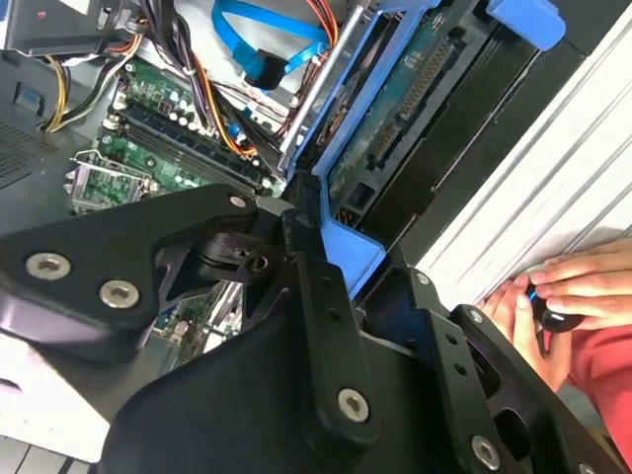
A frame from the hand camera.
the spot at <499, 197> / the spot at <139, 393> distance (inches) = 16.3
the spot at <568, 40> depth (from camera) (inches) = 7.0
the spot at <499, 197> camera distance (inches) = 15.9
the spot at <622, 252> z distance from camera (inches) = 15.7
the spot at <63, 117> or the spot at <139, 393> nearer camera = spot at <139, 393>
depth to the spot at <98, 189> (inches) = 15.2
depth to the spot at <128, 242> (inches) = 3.0
